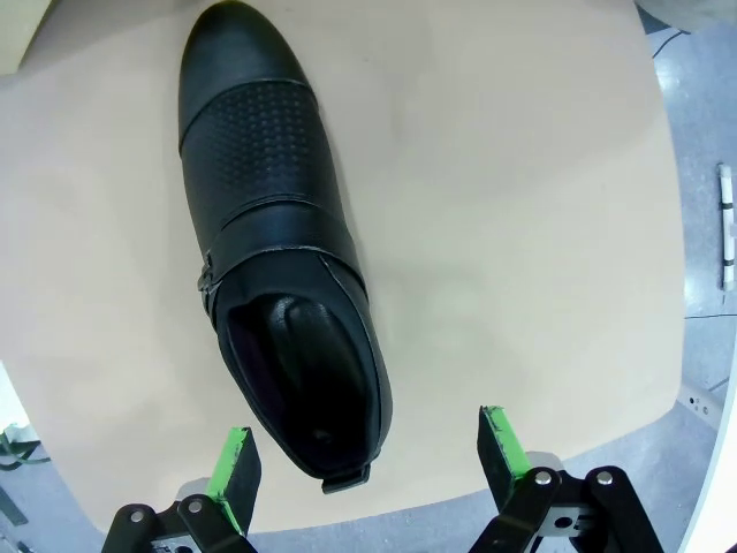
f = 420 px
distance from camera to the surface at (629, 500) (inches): 3.0
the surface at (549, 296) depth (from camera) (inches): 10.8
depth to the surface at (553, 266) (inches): 10.6
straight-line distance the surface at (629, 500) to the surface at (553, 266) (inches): 8.3
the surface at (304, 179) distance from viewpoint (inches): 7.2
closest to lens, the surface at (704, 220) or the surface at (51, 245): surface at (51, 245)
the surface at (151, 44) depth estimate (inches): 8.7
